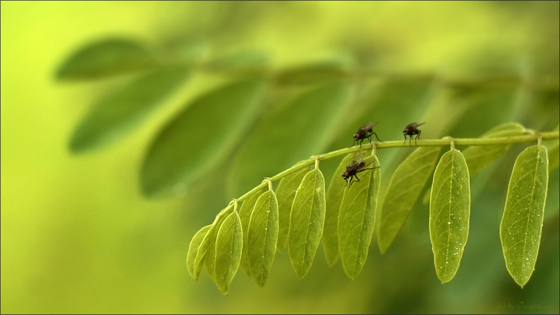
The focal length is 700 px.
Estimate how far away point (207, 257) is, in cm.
12.1
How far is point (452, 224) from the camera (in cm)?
12.1
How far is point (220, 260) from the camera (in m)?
0.12
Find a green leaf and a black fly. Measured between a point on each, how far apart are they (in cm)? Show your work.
Green leaf: pixel (525, 212), depth ≈ 12.4 cm
Black fly: pixel (357, 166), depth ≈ 12.1 cm
Difference across the image ≈ 3.1 cm
Depth difference = 12.4 - 12.1 = 0.3 cm
Total distance = √(difference across the image² + depth difference²) = √(3.1² + 0.3²) = 3.1 cm
